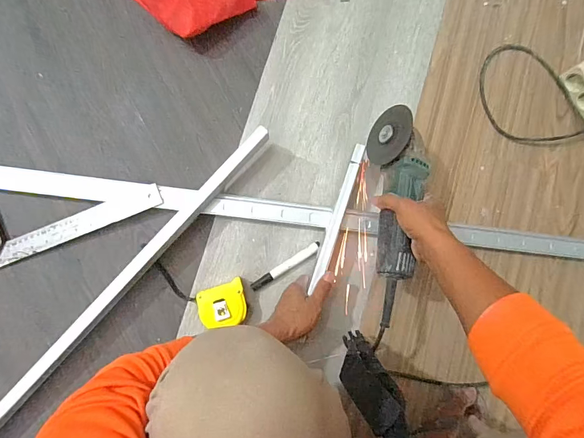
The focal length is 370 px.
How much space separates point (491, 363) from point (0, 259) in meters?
0.712

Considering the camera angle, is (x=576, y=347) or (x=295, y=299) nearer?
(x=576, y=347)

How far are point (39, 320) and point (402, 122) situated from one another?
66.2 centimetres

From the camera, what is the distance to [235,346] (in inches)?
11.24

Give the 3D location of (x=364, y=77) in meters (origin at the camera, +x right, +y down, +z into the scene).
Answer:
(0.138, -0.272, 0.702)

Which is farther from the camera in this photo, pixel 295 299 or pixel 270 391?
pixel 295 299

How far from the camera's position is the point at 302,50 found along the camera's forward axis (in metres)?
0.693

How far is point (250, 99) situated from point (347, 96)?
183 mm

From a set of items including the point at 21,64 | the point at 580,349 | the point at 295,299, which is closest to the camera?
the point at 580,349

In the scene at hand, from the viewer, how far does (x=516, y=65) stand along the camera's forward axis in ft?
2.390

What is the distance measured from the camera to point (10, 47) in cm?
64.1

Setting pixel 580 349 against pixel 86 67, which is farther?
pixel 86 67

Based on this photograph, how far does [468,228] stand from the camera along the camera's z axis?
27.20 inches

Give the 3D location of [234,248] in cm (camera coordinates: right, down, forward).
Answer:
(-10.2, 5.3, 64.5)

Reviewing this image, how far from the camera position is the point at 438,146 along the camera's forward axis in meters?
0.704

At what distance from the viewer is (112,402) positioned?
1.045 feet

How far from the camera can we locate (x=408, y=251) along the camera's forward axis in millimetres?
537

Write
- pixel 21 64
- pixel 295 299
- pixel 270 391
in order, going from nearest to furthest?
pixel 270 391 → pixel 295 299 → pixel 21 64

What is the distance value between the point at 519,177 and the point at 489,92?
17.6 centimetres

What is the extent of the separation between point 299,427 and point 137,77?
629 mm

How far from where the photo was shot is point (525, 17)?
743 mm

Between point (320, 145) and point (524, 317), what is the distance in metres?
0.429

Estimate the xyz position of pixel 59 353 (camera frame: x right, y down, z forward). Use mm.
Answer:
(-352, 203, 553)
